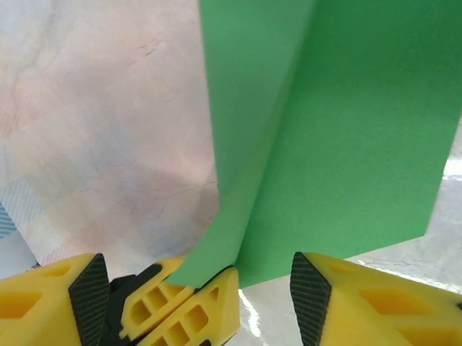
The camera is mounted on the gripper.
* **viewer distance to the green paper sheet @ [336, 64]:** 11.8 cm.
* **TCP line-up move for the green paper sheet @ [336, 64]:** Right by 5.0 cm / up by 4.6 cm.
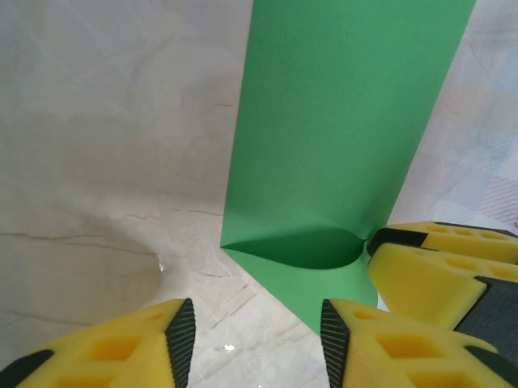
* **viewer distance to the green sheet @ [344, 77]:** 11.2 cm.
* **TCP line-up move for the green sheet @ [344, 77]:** Right by 3.1 cm / up by 6.1 cm.
